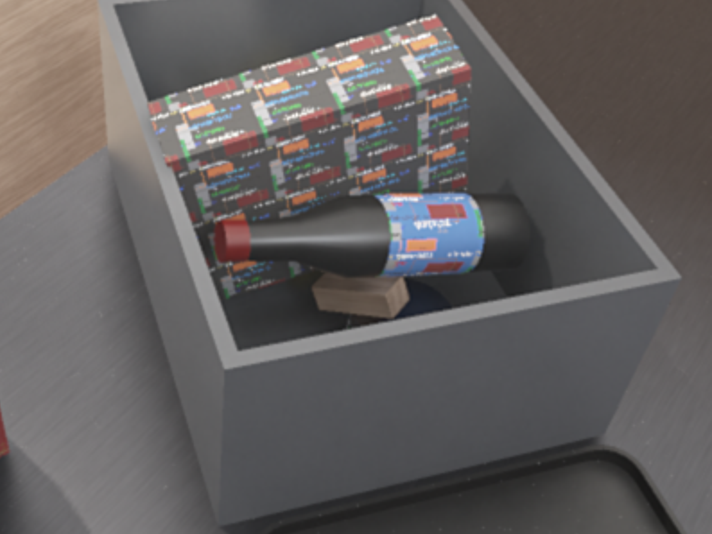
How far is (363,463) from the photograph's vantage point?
0.694 m

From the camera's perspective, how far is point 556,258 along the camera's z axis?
78.4 centimetres

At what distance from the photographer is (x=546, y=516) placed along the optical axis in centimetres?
72.4

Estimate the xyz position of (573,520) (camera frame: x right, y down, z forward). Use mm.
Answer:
(150, 177, 725)

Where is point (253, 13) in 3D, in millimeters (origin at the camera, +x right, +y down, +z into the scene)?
(-88, -218, 874)

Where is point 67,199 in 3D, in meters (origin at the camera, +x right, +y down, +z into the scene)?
(-0.258, -0.060, 0.897)

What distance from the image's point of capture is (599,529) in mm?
722

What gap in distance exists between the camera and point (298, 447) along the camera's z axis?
0.652m

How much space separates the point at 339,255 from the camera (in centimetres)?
71.4

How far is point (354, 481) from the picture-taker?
0.707 metres

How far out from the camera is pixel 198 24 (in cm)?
86.1

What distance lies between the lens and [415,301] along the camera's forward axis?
0.800 m
